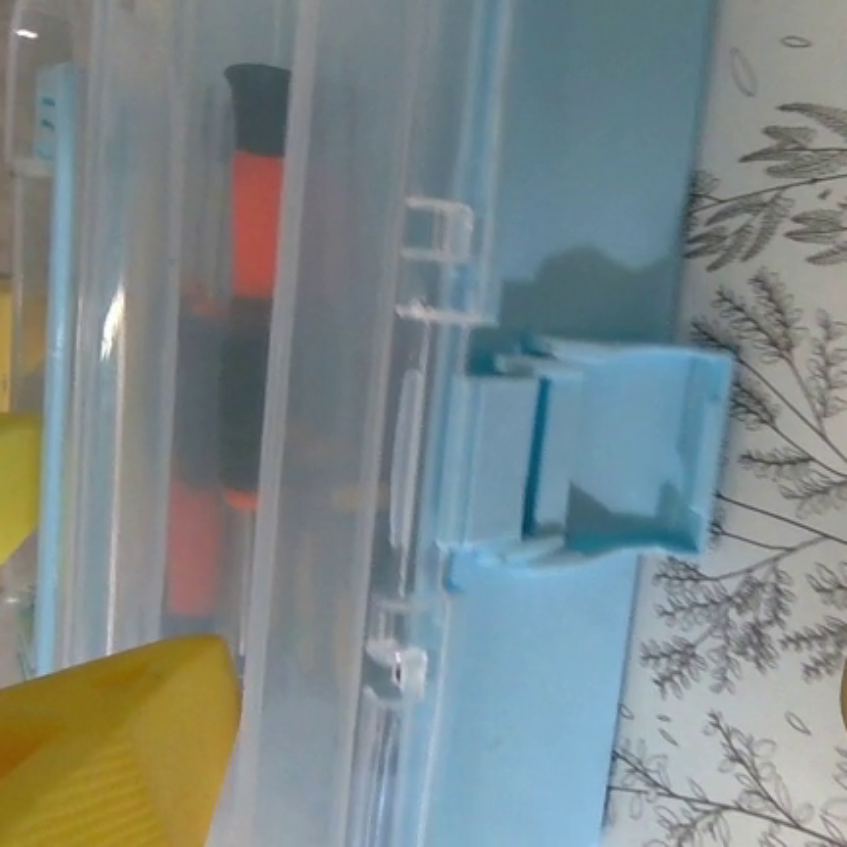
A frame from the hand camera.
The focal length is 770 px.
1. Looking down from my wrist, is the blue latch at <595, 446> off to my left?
No
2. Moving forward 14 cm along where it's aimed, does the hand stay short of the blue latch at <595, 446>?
No
